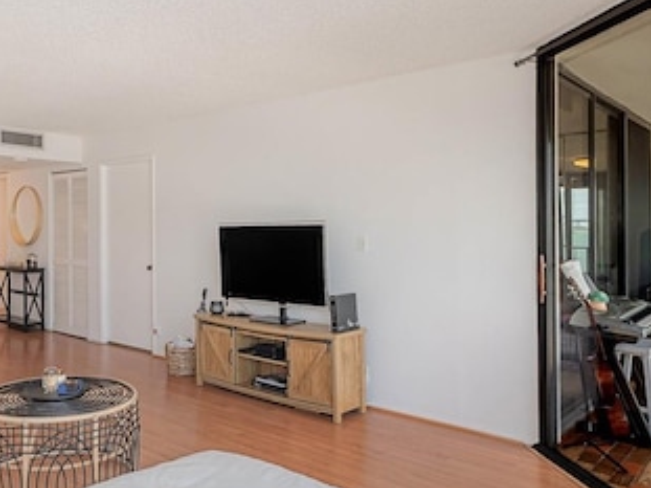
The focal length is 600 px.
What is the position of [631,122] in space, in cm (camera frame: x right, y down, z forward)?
(148, -62, 343)

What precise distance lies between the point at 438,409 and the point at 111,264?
12.3ft

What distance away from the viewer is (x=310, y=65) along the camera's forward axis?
3.94 metres

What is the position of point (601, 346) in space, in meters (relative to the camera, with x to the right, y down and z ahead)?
(1.43, 0.55, 3.63)

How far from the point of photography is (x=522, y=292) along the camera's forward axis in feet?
12.8

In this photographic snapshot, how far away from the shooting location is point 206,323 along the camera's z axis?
4803 millimetres

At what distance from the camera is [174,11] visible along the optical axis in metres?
2.82

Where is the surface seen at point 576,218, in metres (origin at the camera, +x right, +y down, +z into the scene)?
(1.34, -0.14, 3.73)

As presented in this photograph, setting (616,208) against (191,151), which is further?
(191,151)

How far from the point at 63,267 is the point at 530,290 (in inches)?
204

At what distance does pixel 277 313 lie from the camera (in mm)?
4895

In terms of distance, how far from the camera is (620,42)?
3.35m

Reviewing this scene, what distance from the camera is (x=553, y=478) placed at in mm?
3389

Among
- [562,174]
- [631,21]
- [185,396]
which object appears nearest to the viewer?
[631,21]

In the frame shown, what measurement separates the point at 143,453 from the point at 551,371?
2.37m

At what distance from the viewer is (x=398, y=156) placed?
431cm

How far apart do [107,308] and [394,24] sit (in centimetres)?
449

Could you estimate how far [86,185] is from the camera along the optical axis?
21.0 ft

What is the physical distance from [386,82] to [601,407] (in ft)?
7.78

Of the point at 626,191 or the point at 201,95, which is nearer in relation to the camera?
the point at 626,191

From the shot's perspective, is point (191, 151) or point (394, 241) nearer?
point (394, 241)

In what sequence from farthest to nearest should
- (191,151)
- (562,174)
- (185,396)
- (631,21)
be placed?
(191,151) → (185,396) → (562,174) → (631,21)

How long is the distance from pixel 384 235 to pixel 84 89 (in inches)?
96.7
